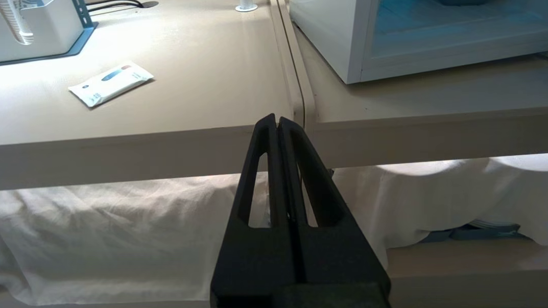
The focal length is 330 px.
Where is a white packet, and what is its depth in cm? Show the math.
Pixel: (126, 76)
Opposite edges: (79, 98), (144, 69)
Apparent size = √((144 − 79)² + (98 − 69)²) = 71 px
True size ≈ 12.0 cm
Depth = focal length × true size ÷ apparent size = 330 × 12.0 ÷ 71 = 55.8 cm
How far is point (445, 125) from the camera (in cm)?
46.6
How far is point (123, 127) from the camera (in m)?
0.49
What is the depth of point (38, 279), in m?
0.84
